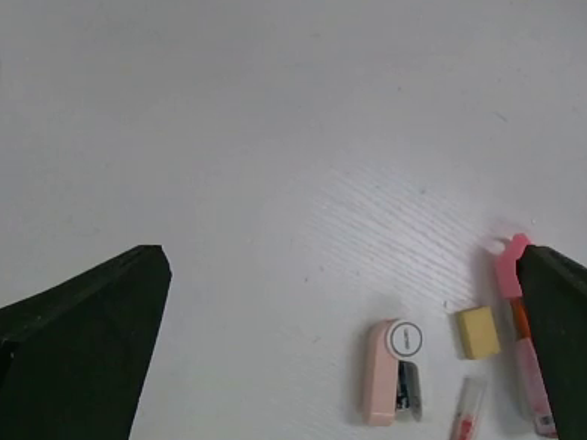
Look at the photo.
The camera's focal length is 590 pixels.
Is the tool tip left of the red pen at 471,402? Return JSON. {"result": true}
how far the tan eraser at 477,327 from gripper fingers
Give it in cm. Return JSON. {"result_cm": 27.0}
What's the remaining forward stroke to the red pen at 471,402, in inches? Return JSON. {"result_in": 2.3}
